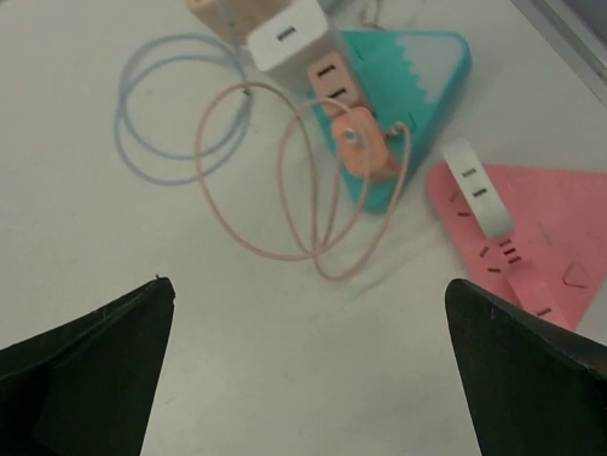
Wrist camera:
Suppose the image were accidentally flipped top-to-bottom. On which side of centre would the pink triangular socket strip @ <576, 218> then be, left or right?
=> right
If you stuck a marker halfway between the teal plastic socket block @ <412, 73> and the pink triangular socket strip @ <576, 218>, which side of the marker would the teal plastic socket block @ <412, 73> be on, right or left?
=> left
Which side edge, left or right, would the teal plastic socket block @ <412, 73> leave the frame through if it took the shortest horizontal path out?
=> right
